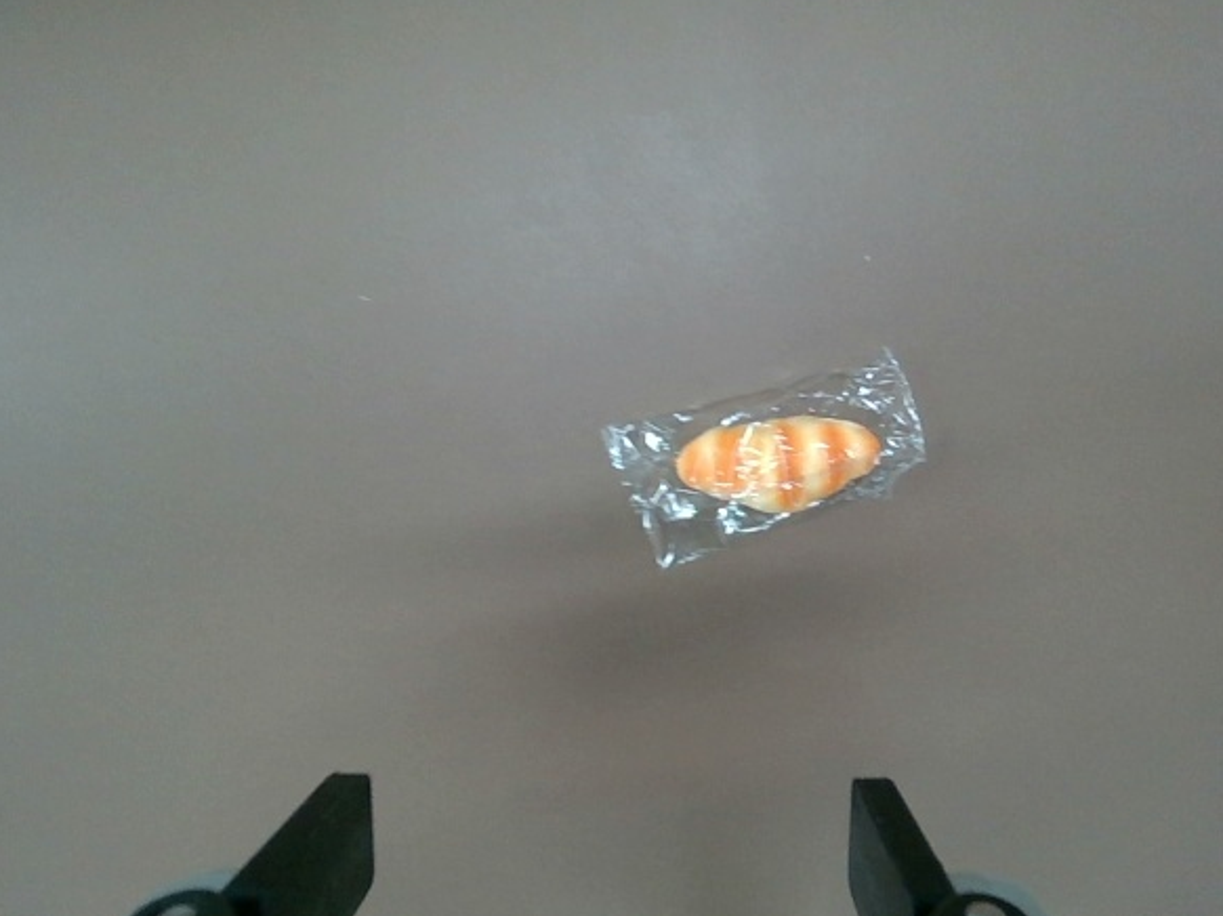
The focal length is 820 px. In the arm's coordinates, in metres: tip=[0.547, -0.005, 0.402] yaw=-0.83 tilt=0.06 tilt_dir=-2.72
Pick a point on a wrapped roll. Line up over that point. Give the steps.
Wrapped roll: at (770, 463)
Where the gripper would land: (655, 435)
Gap right in the image ≈ 0.076 m
Gap up in the image ≈ -0.015 m
Image right, in the arm's axes = (cos(yaw), sin(yaw)) = (cos(-0.83), sin(-0.83)) = (0.675, -0.738)
Image up, in the arm's axes = (-sin(yaw), cos(yaw)) = (0.738, 0.675)
Move = gap right × image right + gap up × image up = 0.076 × (0.675, -0.738) + (-0.015) × (0.738, 0.675) = (0.040, -0.066) m
New position = tip + move = (0.547, -0.005) + (0.040, -0.066) = (0.587, -0.071) m
Length of the move = √(0.040² + (-0.066)²) = 0.077 m
Lined up to begin with (within 0.02 m)? 0.077 ≥ 0.02, so no
